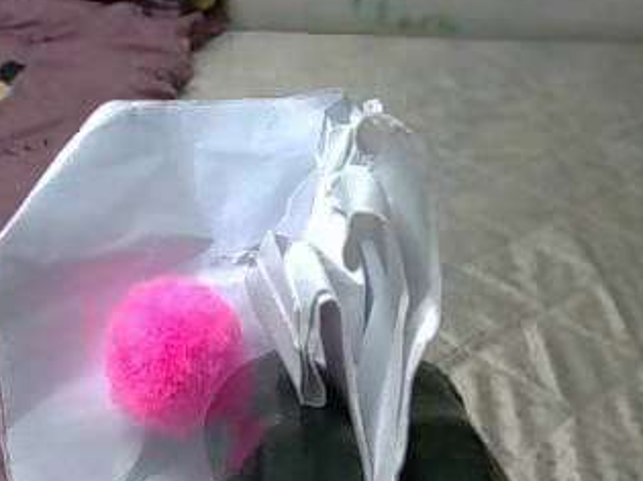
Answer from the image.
Input: which way does the bright pink pompom move in the image to get to the white bag at (286, 202), up or down?
(1) up
(2) down
Output: 1
Input: In image coordinates, is the bright pink pompom located right or left of the white bag at (286, 202)?
(1) left
(2) right
Output: 1
Input: Considering the gripper fingers open to 4 cm, is the bright pink pompom narrow enough to fit between them?
(1) No
(2) Yes
Output: 2
